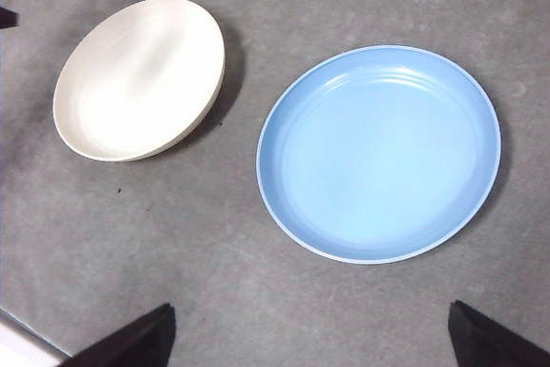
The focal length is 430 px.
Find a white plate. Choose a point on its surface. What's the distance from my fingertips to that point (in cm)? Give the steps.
Where the fingertips would meet: pixel (315, 316), depth ~ 12.3 cm
White plate: pixel (137, 75), depth ~ 48.0 cm
Forward = object depth - fingertip depth = 48.0 - 12.3 = 35.7 cm
Right of the fingertips ~ -19.4 cm
Down from the fingertips ~ -18.1 cm
Straight-line distance = sqrt(forward**2 + right**2 + down**2) = sqrt(35.7**2 + (-19.4)**2 + (-18.1)**2) = 44.5 cm
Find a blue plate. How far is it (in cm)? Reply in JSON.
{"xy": [381, 152], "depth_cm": 37.7}
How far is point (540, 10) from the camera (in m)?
0.393
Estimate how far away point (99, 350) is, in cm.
9.4
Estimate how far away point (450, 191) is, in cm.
34.7
